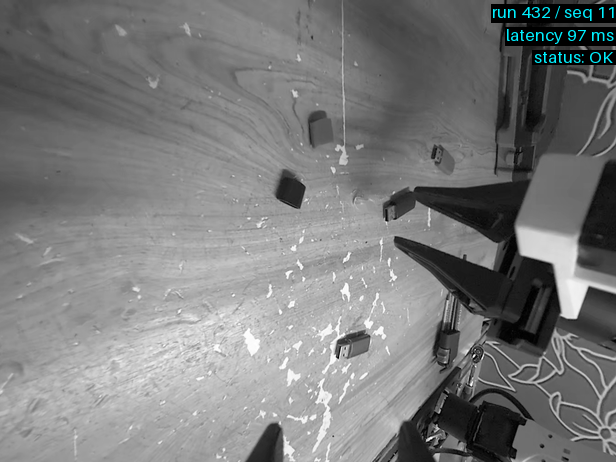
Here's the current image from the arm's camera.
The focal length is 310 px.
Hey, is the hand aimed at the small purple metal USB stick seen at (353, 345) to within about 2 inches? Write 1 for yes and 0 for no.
0
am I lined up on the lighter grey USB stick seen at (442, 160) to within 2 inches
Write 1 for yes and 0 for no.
0
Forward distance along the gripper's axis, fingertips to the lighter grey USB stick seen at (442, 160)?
Approx. 11.7 inches.
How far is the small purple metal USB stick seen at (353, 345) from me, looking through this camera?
Approx. 11.2 inches.
